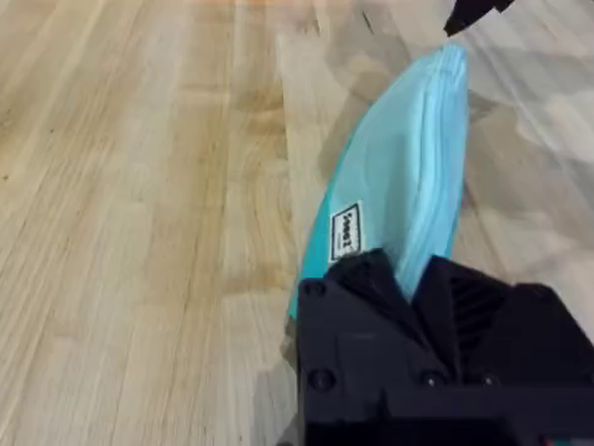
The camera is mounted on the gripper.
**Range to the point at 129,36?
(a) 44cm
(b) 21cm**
(a) 44cm

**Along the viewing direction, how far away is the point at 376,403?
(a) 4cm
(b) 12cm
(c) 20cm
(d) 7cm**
(b) 12cm

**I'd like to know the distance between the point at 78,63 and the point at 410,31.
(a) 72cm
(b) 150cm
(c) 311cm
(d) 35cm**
(d) 35cm

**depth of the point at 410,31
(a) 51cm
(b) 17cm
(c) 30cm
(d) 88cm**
(a) 51cm

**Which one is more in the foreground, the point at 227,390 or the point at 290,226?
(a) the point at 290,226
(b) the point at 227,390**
(b) the point at 227,390

